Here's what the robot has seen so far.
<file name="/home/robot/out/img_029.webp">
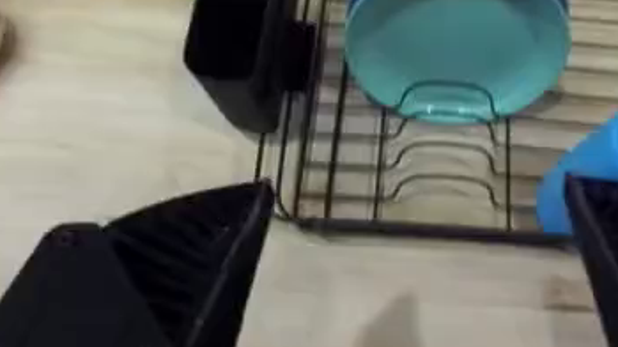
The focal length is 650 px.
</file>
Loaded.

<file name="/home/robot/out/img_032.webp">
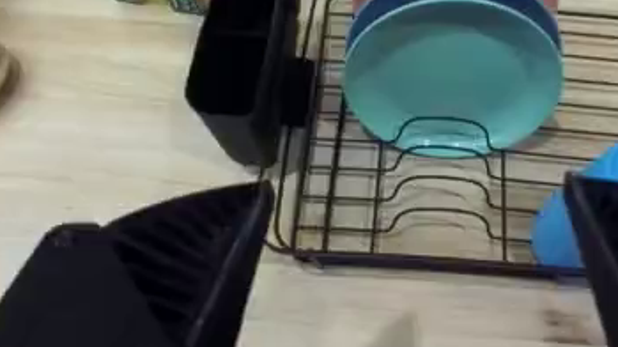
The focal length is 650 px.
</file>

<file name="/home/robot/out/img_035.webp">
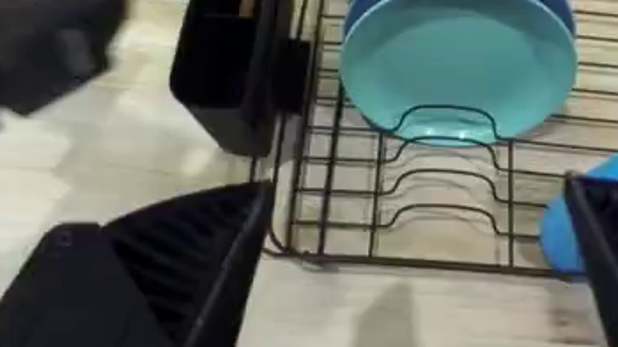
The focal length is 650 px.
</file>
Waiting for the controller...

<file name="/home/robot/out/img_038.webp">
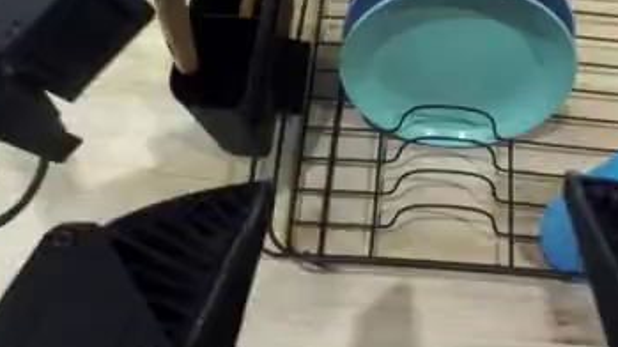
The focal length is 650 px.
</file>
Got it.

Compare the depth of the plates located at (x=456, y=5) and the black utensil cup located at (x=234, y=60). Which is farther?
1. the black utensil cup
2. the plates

1. the black utensil cup

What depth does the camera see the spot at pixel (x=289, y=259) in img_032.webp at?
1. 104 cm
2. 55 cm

2. 55 cm

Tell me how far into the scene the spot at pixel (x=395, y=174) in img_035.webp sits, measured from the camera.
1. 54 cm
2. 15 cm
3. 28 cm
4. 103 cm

1. 54 cm

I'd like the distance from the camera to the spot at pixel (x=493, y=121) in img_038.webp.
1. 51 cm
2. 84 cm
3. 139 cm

1. 51 cm

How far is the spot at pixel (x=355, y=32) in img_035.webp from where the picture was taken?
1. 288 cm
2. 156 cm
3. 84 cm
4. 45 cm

4. 45 cm

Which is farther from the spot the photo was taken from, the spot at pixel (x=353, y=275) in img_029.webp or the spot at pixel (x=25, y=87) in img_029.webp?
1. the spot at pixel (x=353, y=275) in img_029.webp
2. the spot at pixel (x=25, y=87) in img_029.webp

2. the spot at pixel (x=25, y=87) in img_029.webp

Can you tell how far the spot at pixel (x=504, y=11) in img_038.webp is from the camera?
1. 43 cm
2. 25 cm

1. 43 cm

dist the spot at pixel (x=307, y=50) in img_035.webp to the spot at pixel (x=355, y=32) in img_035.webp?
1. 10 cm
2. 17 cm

1. 10 cm

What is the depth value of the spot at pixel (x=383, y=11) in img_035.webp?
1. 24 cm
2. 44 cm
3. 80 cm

2. 44 cm

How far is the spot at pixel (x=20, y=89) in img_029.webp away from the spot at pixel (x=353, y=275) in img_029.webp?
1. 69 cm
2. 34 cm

2. 34 cm

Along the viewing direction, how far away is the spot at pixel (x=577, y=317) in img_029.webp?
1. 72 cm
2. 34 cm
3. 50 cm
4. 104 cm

3. 50 cm

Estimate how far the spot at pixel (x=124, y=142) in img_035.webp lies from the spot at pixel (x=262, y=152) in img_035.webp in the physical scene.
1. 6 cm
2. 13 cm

2. 13 cm

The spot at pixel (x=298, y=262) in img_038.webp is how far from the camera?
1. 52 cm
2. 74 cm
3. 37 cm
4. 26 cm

1. 52 cm

